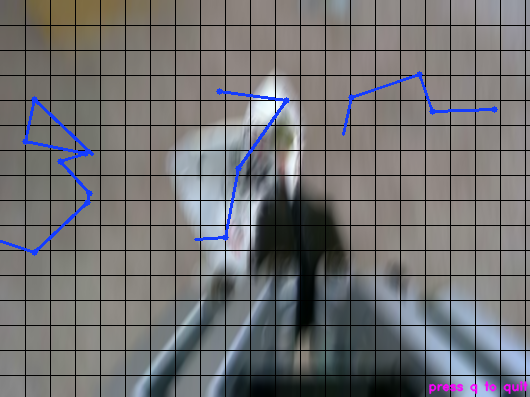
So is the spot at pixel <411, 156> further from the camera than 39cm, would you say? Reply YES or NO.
NO.
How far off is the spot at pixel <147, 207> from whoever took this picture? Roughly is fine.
33cm.
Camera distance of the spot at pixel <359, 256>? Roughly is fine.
27cm.
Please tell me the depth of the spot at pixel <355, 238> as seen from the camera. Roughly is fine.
28cm.
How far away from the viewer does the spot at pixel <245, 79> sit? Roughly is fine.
39cm.
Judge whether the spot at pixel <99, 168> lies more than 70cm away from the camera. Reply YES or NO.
NO.
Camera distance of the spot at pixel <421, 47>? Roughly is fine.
37cm.
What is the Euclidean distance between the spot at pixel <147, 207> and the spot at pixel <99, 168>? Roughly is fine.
9cm.
